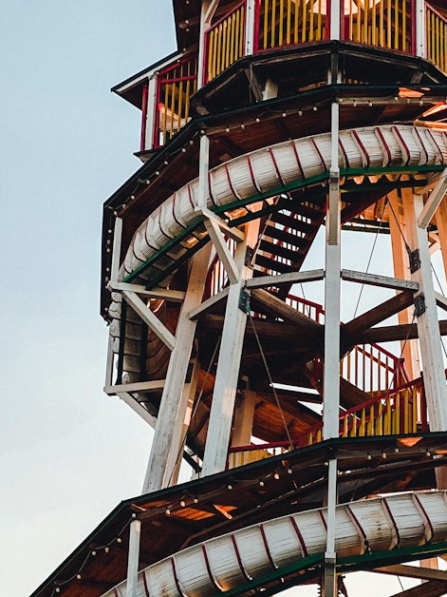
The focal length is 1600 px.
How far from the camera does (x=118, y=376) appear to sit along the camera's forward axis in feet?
101

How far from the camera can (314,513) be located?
23.3 meters

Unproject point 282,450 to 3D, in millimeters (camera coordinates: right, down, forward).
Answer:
(1138, 2924, 30898)

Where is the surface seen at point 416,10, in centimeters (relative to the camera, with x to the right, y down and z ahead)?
(373, -557, 3079)

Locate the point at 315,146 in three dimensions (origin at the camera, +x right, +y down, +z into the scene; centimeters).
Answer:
(161, -264, 2783)

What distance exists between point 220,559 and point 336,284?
5598 mm

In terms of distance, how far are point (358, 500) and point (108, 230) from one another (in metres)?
10.2

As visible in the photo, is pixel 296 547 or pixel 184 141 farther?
pixel 184 141

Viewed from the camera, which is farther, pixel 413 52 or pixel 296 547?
pixel 413 52

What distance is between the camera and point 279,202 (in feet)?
102

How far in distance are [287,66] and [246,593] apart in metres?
10.7

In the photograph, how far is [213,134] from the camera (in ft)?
94.3

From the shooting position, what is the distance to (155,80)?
3265cm

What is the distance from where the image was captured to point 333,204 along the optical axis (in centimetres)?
2772

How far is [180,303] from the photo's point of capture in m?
30.6

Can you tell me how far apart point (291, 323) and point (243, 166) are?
3066 millimetres

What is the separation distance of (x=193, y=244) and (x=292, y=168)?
263cm

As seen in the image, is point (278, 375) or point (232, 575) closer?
point (232, 575)

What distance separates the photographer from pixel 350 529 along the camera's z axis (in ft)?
76.1

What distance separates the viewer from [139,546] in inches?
978

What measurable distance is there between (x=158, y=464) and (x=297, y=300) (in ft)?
14.8
